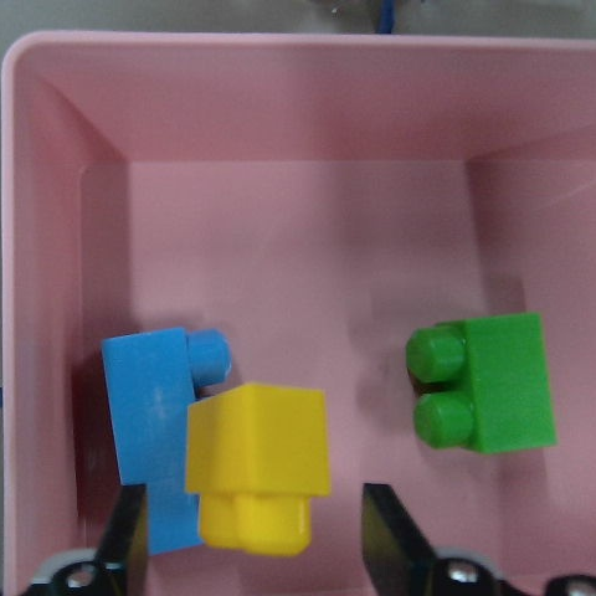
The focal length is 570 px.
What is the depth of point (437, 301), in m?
0.306
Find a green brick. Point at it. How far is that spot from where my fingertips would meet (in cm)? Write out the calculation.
Where the fingertips would meet: pixel (260, 506), depth ≈ 16.0 cm
Green brick: pixel (487, 404), depth ≈ 27.0 cm
Ahead = object depth - fingertip depth = 27.0 - 16.0 = 11.0 cm
Right of the fingertips ≈ 11.5 cm
Down from the fingertips ≈ -0.8 cm
Distance = sqrt(ahead^2 + right^2 + down^2) = sqrt(11.0^2 + 11.5^2 + (-0.8)^2) = 15.9 cm
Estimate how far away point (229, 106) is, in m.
0.246
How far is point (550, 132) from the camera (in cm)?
28.7
